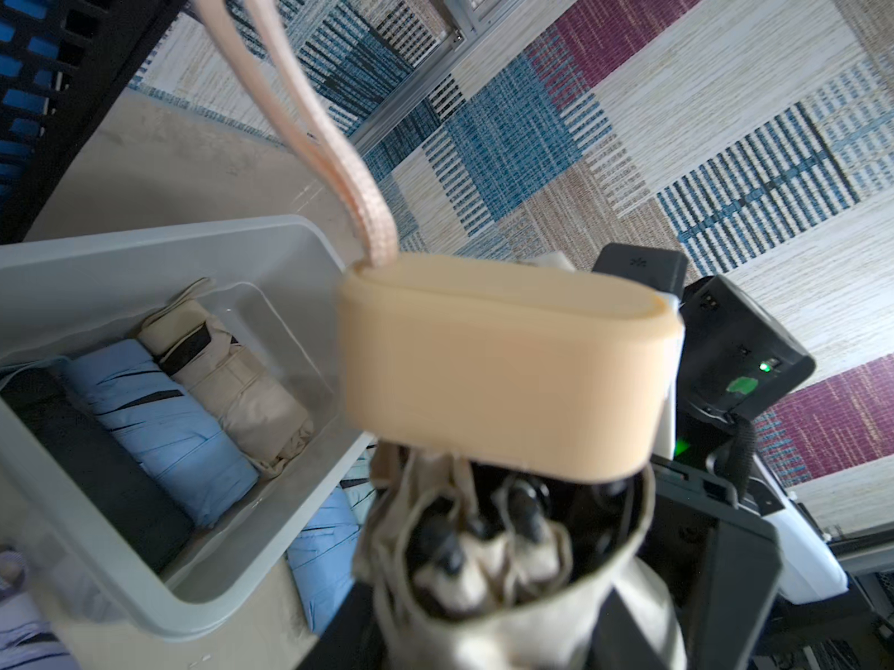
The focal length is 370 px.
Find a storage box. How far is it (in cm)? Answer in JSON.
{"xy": [58, 296], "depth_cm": 24.2}
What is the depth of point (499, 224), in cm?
70.4
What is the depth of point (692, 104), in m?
0.567
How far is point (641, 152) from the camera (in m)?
0.600
